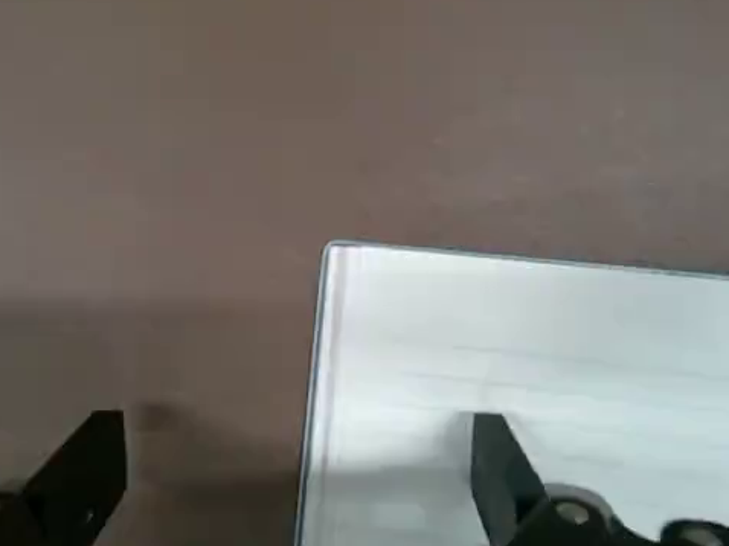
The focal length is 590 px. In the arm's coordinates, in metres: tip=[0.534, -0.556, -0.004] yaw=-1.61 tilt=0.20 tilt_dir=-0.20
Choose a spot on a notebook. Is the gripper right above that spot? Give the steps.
Notebook: pixel (655, 389)
Going straight down, the gripper lands at: (302, 421)
Error right in the image ~ 0.088 m
Error up in the image ~ 0.010 m
Image right, in the arm's axes = (cos(yaw), sin(yaw)) = (cos(-1.61), sin(-1.61)) = (-0.039, -0.999)
Image up, in the arm's axes = (-sin(yaw), cos(yaw)) = (0.999, -0.039)
Move = error right * image right + error up * image up = 0.088 * (-0.039, -0.999) + 0.010 * (0.999, -0.039) = (0.007, -0.088) m
Target = tip + move = (0.534, -0.556) + (0.007, -0.088) = (0.541, -0.644) m
Length of the move = sqrt(0.007**2 + (-0.088)**2) = 0.088 m
Lined up (within 0.02 m)? 0.088 >= 0.02, so no
